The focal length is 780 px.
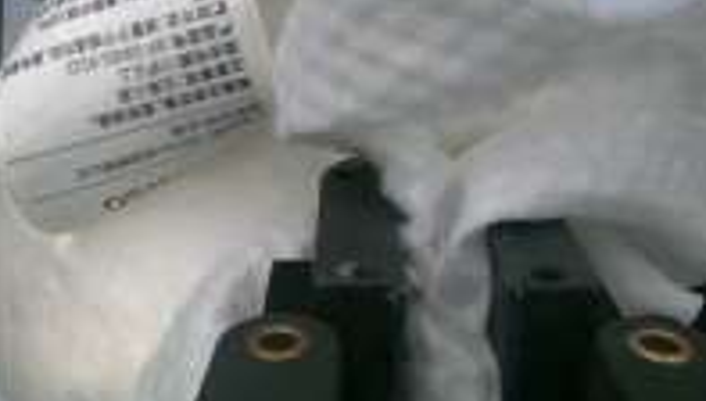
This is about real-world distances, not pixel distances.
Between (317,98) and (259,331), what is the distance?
0.031m

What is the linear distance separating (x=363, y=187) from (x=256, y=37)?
0.076 feet

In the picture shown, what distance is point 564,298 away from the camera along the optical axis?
0.253ft

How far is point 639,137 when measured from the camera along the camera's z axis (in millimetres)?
93

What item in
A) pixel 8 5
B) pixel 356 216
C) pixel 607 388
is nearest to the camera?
pixel 607 388

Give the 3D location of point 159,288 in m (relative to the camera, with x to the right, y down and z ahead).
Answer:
(-0.029, 0.013, 0.118)

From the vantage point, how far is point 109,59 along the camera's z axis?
9.8cm

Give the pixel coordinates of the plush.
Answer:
(105, 306)

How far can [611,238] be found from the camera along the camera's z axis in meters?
0.103

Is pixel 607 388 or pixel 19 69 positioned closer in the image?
pixel 607 388

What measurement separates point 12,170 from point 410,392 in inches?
2.62

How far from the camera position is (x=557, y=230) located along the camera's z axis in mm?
90

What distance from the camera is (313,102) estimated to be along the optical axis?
92 millimetres

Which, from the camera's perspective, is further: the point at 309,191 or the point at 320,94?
the point at 309,191

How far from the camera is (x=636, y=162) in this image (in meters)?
0.092

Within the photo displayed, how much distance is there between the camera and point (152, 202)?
122 millimetres

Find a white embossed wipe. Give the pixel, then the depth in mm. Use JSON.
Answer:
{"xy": [553, 69], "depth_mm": 92}

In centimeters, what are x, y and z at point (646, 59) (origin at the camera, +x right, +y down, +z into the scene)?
(3.5, -1.7, 9.2)

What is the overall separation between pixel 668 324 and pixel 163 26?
0.219 ft
